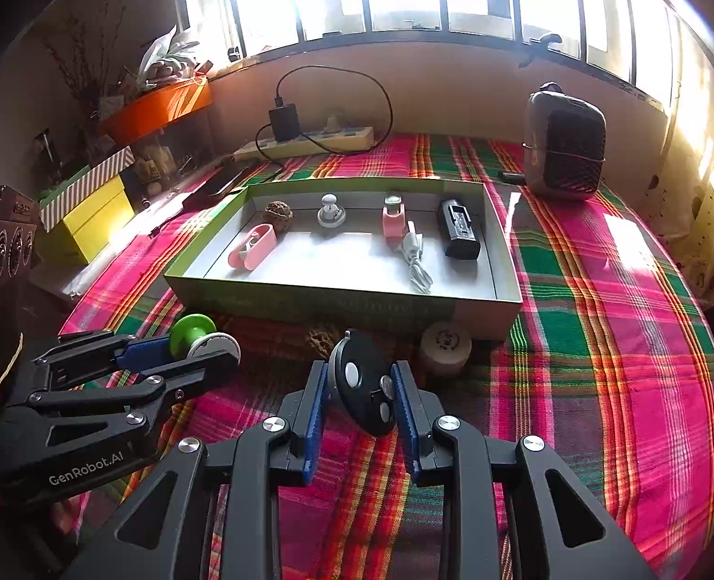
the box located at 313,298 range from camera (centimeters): 15.9
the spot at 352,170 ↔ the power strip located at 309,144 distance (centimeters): 13.1
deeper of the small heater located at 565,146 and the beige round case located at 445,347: small heater
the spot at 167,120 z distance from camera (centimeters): 38.0
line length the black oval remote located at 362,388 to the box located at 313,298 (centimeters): 7.1
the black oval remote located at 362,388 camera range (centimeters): 10.1
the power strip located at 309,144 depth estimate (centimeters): 43.1
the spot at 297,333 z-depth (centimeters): 17.7
